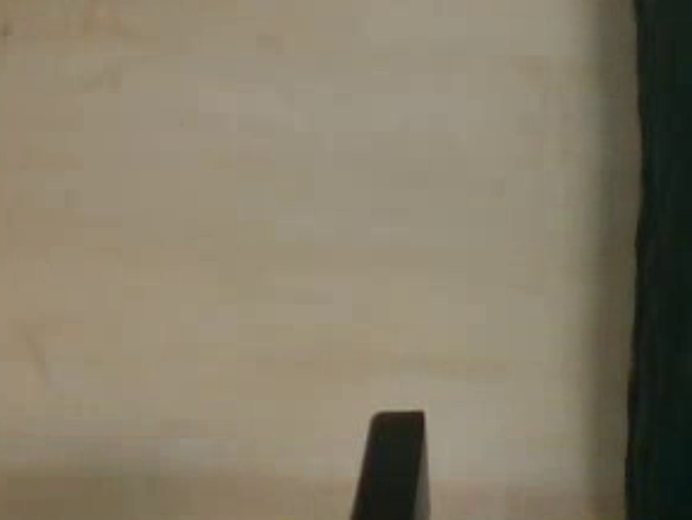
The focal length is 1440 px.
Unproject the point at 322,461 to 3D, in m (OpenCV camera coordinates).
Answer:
(-0.005, 0.042, 0.305)

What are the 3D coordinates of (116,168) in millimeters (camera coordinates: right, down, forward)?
(-50, -20, 328)

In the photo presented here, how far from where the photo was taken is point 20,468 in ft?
1.020

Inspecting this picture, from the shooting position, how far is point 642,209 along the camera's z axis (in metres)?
0.297

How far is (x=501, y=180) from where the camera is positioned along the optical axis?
0.319m

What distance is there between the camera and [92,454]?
1.018 feet

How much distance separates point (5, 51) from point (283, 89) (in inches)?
2.47

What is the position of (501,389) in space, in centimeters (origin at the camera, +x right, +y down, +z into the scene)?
(3.3, 2.8, 30.6)

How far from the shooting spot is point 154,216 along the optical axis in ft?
1.062

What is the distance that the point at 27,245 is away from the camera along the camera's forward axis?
32.4 centimetres

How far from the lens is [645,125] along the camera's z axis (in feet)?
0.978

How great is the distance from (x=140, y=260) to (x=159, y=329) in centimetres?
1.6

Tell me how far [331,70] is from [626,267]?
0.262 ft

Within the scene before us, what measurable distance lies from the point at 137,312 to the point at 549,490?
0.096m

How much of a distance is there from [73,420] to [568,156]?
4.74 inches

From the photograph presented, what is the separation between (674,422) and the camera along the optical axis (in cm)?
28.0

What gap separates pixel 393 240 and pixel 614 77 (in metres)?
0.063

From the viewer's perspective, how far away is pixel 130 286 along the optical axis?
32.0 centimetres
